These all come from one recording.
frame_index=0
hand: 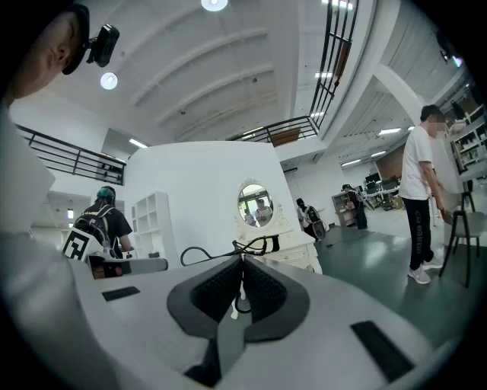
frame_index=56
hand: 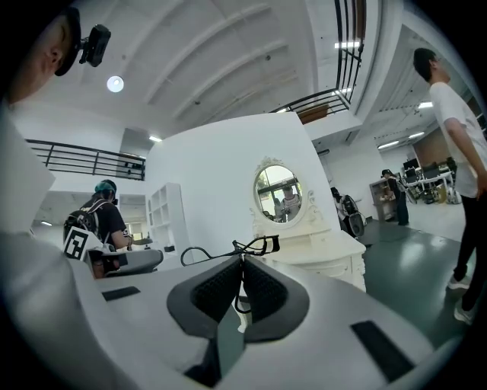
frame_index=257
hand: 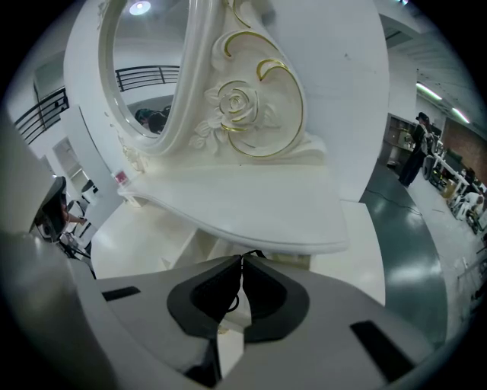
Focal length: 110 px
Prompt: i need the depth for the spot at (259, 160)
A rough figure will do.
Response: approx. 0.2 m

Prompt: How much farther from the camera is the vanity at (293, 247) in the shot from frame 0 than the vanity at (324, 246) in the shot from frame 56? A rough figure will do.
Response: 0.3 m

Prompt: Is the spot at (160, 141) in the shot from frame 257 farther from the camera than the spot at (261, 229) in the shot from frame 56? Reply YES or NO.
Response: NO

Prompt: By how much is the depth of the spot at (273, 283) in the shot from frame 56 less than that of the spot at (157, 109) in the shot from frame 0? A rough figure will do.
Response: 3.2 m

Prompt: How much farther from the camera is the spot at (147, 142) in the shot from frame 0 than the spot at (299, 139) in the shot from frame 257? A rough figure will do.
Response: 3.6 m

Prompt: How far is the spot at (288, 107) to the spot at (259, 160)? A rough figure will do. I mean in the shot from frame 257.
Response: approx. 0.1 m

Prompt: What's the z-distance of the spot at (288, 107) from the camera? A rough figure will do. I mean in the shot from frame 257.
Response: approx. 0.1 m

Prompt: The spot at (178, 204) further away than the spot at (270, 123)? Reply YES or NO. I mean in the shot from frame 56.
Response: YES

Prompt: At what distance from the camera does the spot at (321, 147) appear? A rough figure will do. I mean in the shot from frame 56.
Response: approx. 2.7 m

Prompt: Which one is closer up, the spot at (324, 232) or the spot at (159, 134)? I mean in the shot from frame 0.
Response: the spot at (324, 232)

